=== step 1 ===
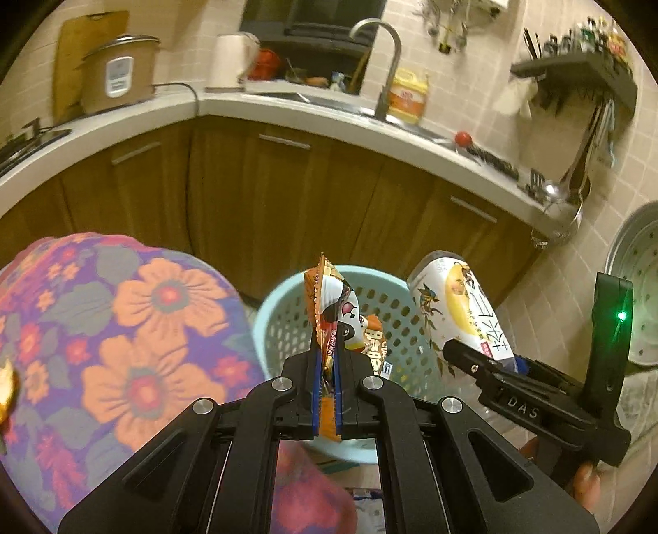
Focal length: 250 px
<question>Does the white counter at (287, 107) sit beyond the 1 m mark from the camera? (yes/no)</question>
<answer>No.</answer>
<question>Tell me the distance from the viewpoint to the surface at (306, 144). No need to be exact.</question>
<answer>The depth is 0.57 m.</answer>
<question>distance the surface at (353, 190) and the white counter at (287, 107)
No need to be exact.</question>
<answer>Approximately 0.27 m.</answer>
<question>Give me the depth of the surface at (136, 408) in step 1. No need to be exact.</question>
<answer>The depth is 0.12 m.</answer>
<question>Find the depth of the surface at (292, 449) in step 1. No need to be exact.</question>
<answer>Its depth is about 0.14 m.</answer>
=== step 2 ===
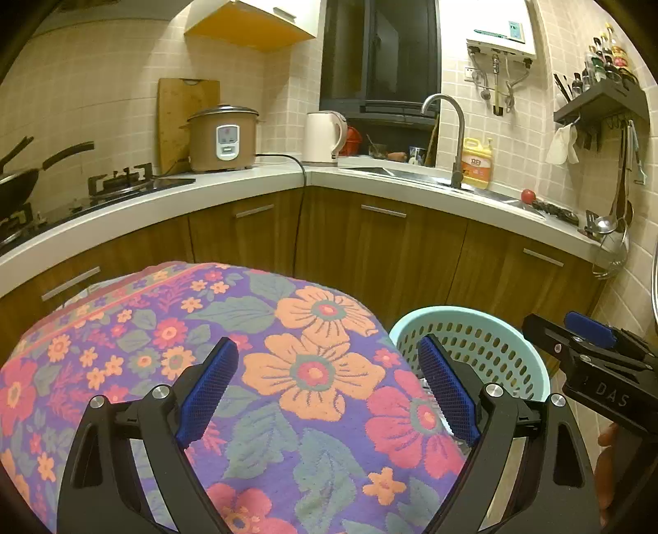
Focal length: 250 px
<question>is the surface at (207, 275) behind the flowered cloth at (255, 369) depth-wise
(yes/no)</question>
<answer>Yes.</answer>
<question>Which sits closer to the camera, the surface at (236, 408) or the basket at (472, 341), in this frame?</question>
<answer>The nearer one is the surface at (236, 408).</answer>
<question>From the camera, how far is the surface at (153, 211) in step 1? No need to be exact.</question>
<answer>0.55 m or so.</answer>
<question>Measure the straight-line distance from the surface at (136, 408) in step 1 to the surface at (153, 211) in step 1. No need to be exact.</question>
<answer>Roughly 0.61 m in a straight line.</answer>
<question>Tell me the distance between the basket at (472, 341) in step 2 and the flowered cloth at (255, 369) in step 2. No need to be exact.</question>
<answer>The distance is about 0.40 m.</answer>
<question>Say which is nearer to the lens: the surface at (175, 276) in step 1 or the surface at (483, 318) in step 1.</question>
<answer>The surface at (483, 318) in step 1 is nearer the lens.</answer>
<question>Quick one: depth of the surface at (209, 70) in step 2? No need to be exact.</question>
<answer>Maybe 0.80 m.</answer>
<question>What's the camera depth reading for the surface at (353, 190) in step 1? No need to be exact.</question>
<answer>0.61 m.</answer>
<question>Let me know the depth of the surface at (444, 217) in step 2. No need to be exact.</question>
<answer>The camera is 0.65 m from the surface at (444, 217) in step 2.</answer>
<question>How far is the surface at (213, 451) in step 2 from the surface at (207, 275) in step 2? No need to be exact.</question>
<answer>0.27 m or so.</answer>
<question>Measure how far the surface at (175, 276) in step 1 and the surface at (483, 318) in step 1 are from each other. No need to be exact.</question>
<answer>Approximately 0.29 m.</answer>
